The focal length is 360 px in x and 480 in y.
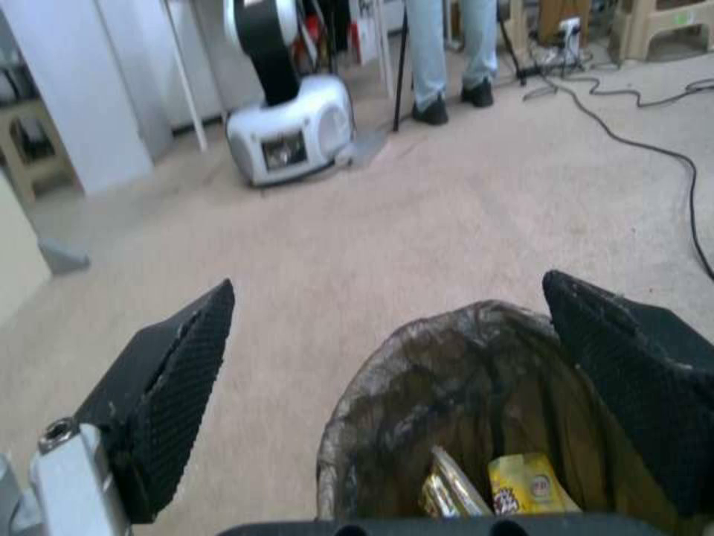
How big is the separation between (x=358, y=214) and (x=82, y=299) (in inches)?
33.00

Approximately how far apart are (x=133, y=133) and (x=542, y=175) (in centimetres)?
185.9

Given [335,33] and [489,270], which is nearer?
[489,270]

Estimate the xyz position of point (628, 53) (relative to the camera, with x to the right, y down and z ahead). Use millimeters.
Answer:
(1235, -739, 1636)

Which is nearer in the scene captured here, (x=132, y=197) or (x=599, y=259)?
(x=599, y=259)

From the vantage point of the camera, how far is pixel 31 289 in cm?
117.8

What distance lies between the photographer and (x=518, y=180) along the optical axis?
1.073 m

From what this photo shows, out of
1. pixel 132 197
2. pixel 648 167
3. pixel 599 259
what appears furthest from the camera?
pixel 132 197

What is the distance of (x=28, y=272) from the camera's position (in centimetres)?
117.9

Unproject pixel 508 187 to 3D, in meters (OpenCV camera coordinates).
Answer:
(0.441, -0.183, 1.054)

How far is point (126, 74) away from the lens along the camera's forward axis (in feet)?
6.079

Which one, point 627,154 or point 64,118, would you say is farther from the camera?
point 64,118

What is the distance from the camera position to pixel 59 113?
1.692 metres

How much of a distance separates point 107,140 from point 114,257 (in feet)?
2.717

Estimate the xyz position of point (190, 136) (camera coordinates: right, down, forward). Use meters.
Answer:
(-1.055, -0.647, 2.324)

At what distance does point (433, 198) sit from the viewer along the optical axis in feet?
3.613

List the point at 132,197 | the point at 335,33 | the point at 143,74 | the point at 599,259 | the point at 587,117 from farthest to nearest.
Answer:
the point at 335,33 > the point at 143,74 > the point at 132,197 > the point at 587,117 > the point at 599,259

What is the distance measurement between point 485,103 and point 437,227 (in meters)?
0.855

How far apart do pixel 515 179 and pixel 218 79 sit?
6.385 ft

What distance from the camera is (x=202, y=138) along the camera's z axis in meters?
1.977

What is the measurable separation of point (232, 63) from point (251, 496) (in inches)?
88.29

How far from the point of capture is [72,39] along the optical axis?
162.1 centimetres

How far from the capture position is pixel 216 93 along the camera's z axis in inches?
91.47
